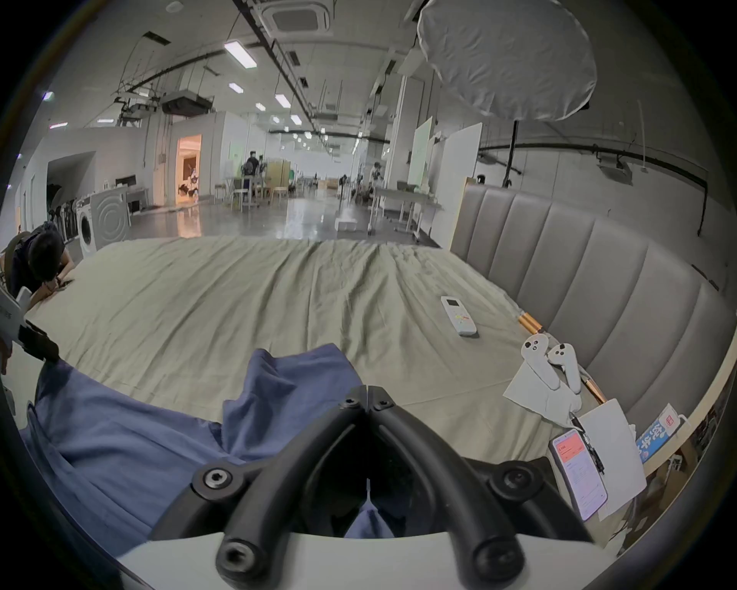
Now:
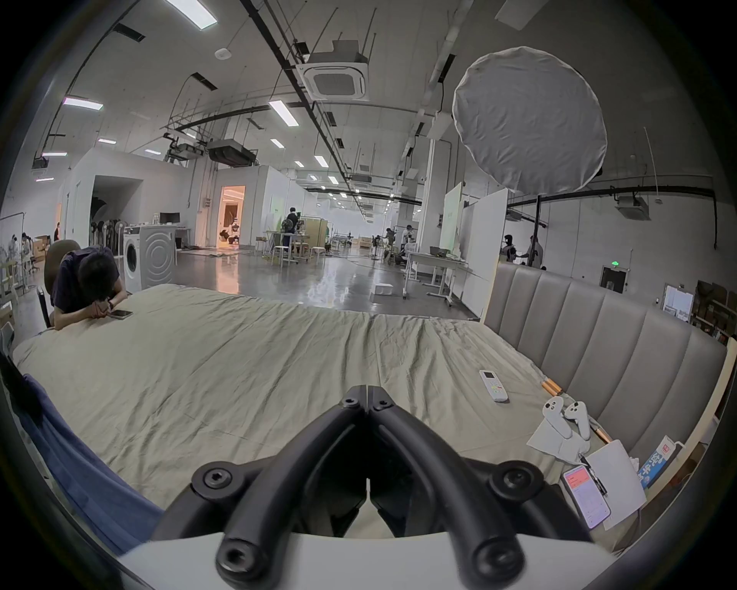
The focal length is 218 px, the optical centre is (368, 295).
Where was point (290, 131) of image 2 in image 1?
[248, 73]
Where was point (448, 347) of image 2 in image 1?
[404, 271]
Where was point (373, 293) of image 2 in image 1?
[337, 229]
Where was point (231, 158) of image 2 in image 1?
[186, 109]
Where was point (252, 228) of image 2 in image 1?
[211, 177]
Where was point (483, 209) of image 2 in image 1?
[453, 144]
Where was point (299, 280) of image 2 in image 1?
[262, 223]
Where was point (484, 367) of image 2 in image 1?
[447, 293]
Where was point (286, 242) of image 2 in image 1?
[246, 186]
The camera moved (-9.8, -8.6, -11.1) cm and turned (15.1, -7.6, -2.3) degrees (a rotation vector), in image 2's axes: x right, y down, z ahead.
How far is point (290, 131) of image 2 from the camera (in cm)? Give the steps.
Same point in image 1: (248, 73)
Lens distortion: too large to triangulate
Estimated depth: about 551.4 cm
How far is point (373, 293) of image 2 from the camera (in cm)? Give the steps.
Same point in image 1: (337, 229)
Lens distortion: small
With the camera's turn undone = (337, 229) rotated by (-15.1, 7.6, 2.3) degrees = (368, 288)
Parallax in x = 368 - 373 = -5 px, too small to triangulate
Estimated depth: about 342.7 cm
